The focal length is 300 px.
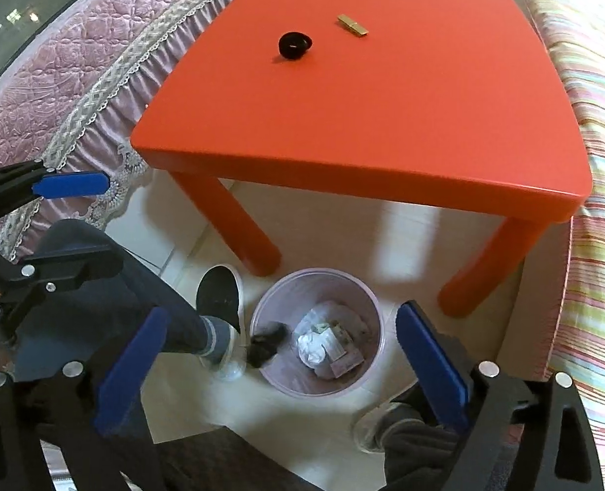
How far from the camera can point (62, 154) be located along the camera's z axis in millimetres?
339

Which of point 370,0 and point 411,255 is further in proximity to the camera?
point 411,255

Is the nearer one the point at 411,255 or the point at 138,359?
the point at 138,359

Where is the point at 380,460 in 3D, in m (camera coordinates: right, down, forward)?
(0.174, 0.460, 0.512)

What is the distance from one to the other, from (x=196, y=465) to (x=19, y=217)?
1.554 ft

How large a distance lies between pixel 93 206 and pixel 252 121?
1.166 feet

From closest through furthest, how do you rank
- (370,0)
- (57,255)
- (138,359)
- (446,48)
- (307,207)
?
(138,359) → (57,255) → (446,48) → (370,0) → (307,207)

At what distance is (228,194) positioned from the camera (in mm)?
489

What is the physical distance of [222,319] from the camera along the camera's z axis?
2.043 ft

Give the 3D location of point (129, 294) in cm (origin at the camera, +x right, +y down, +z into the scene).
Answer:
(-20.7, 6.3, 32.1)

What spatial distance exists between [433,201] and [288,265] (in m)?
0.51

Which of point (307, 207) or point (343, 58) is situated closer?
point (343, 58)

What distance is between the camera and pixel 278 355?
55.8 centimetres

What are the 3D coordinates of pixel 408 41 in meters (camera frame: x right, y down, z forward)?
(0.130, -0.236, 0.282)

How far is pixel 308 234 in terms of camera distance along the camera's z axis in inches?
29.17

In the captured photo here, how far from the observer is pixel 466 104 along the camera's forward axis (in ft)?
0.76

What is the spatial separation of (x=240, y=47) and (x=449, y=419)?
444 millimetres

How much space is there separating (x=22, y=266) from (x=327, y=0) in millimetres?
505

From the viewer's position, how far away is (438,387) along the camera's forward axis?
0.08m

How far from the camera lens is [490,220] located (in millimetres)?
643

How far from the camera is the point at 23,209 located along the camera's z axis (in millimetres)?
305

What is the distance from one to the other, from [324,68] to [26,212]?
0.47m

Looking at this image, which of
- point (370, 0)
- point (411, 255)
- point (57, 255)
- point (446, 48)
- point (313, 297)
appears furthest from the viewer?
point (411, 255)
